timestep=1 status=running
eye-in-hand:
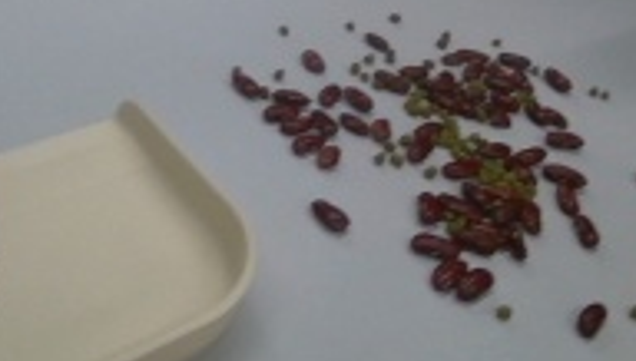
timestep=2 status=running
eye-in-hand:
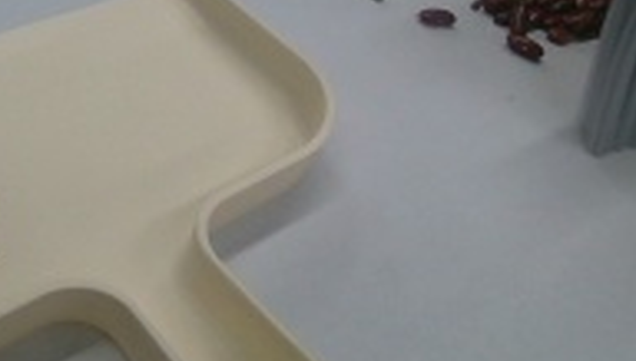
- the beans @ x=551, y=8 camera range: 32 cm
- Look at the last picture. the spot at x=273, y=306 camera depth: 19 cm
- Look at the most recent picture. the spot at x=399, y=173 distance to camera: 23 cm
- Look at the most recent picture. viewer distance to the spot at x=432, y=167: 24 cm
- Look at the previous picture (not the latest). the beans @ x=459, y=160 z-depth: 29 cm
